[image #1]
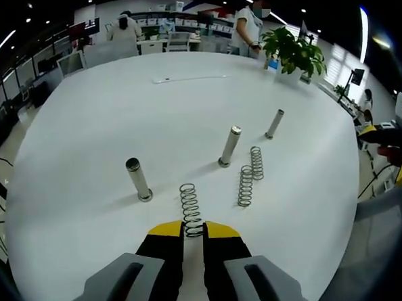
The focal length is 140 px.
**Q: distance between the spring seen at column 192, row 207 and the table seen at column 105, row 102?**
~30.7 cm

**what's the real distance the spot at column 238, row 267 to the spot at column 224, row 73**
~58.1 cm

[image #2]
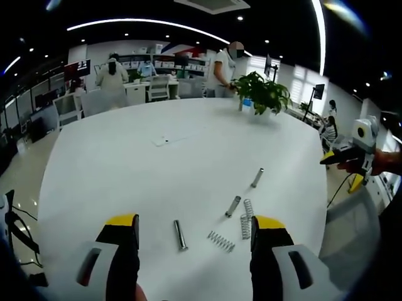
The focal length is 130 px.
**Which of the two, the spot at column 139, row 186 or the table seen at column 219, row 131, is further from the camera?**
the table seen at column 219, row 131

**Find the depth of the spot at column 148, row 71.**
~327.5 cm

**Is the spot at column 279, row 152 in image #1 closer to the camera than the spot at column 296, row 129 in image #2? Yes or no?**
yes

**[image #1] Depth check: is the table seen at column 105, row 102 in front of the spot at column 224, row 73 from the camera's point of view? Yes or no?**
yes

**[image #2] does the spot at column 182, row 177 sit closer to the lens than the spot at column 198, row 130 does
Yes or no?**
yes

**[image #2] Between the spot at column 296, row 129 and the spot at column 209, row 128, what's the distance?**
~86.5 cm

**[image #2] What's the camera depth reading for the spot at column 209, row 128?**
~59.5 cm

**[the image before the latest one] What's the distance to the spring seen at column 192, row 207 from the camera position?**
~14.1 cm

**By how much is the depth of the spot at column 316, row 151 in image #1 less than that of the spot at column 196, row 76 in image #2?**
478.2 cm

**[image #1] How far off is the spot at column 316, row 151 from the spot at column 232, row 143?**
~24.7 cm

